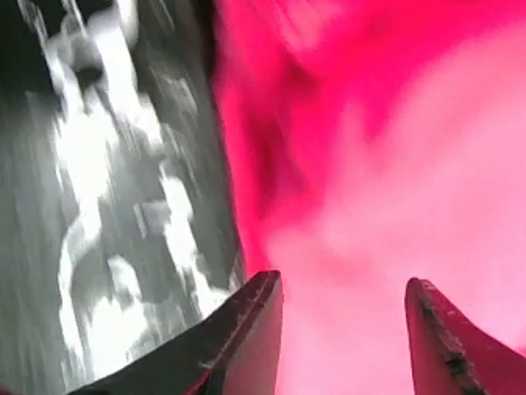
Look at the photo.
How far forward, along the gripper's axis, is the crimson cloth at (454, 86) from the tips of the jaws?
Around 7.0 cm
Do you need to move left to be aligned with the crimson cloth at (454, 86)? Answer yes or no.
No
